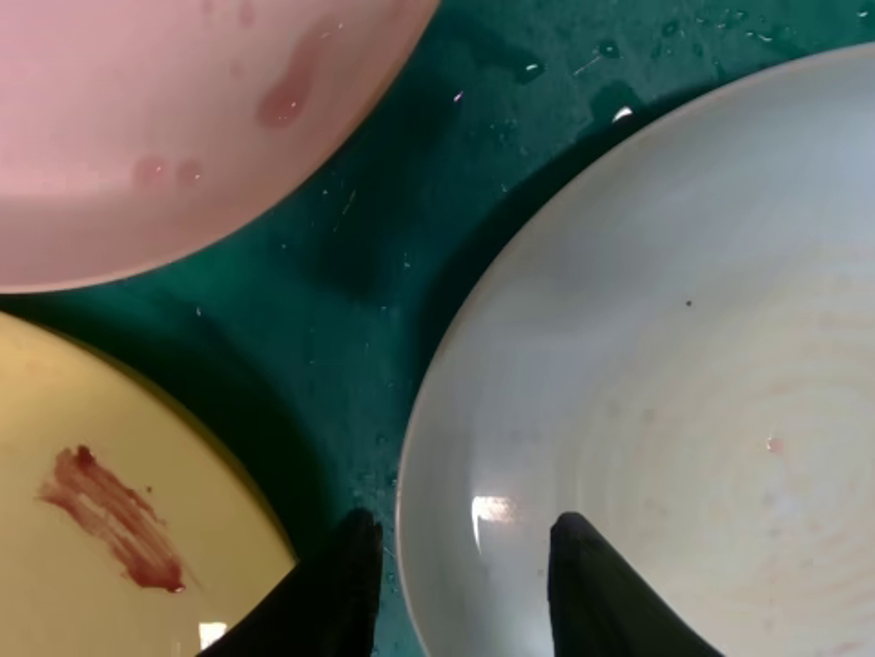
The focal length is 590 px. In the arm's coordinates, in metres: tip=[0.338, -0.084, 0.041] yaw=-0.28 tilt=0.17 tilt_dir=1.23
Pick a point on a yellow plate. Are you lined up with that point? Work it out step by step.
Yellow plate: pixel (22, 575)
Going straight down, the gripper lands at: (460, 438)
Error right in the image ≈ -0.105 m
Error up in the image ≈ -0.037 m
Image right, in the arm's axes = (cos(yaw), sin(yaw)) = (cos(-0.28), sin(-0.28)) = (0.961, -0.276)
Image up, in the arm's axes = (-sin(yaw), cos(yaw)) = (0.276, 0.961)
Move = error right × image right + error up × image up = -0.105 × (0.961, -0.276) + (-0.037) × (0.276, 0.961) = (-0.111, -0.007) m
Target = tip + move = (0.338, -0.084) + (-0.111, -0.007) = (0.227, -0.091) m
Length of the move = √((-0.111)² + (-0.007)²) = 0.111 m
Lined up (within 0.02 m)? 0.111 ≥ 0.02, so no
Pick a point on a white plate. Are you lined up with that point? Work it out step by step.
White plate: pixel (720, 356)
Going straight down, the gripper lands at: (460, 438)
Error right in the image ≈ 0.056 m
Error up in the image ≈ 0.017 m
Image right, in the arm's axes = (cos(yaw), sin(yaw)) = (cos(-0.28), sin(-0.28)) = (0.961, -0.276)
Image up, in the arm's axes = (-sin(yaw), cos(yaw)) = (0.276, 0.961)
Move = error right × image right + error up × image up = 0.056 × (0.961, -0.276) + 0.017 × (0.276, 0.961) = (0.059, 0.001) m
Target = tip + move = (0.338, -0.084) + (0.059, 0.001) = (0.397, -0.083) m
Length of the move = √(0.059² + 0.001²) = 0.059 m
Lined up (within 0.02 m)? 0.059 ≥ 0.02, so no
